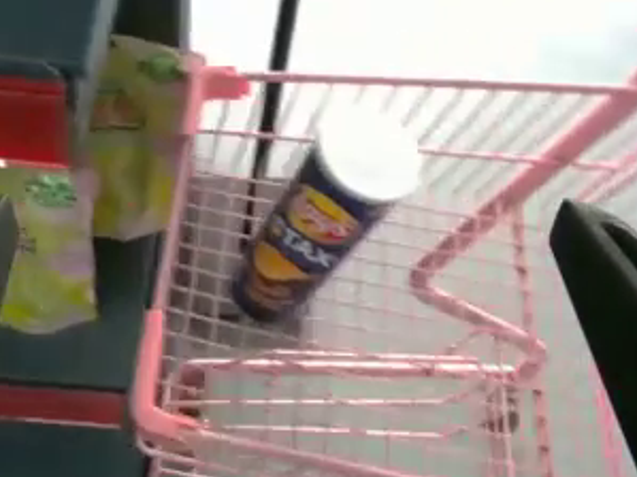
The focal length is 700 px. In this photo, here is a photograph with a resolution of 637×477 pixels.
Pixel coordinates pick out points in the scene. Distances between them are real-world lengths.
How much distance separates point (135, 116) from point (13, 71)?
0.359m

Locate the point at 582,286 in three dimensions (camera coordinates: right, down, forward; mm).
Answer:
(42, 8, 119)

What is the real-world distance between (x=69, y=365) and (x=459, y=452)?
765 mm

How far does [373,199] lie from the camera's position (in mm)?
434

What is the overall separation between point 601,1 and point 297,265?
1775mm

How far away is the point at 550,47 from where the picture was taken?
184.2 centimetres

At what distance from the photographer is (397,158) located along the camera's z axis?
45.4 centimetres

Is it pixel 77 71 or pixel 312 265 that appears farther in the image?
pixel 312 265

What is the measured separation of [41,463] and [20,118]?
78.2cm

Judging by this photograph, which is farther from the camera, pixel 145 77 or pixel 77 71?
pixel 145 77

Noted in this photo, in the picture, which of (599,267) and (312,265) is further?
(312,265)

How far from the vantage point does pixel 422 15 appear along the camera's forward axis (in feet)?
5.867

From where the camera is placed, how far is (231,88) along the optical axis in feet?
1.867

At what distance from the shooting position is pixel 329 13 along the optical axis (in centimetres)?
170.8

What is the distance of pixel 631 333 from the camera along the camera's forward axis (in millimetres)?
102

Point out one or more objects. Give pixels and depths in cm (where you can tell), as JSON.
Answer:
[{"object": "blue can", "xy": [318, 226], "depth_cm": 46.6}, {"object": "pink wire cart", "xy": [444, 86]}]

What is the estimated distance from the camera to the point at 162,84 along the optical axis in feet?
1.963

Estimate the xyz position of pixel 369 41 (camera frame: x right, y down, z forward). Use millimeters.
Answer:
(113, -467, 1700)
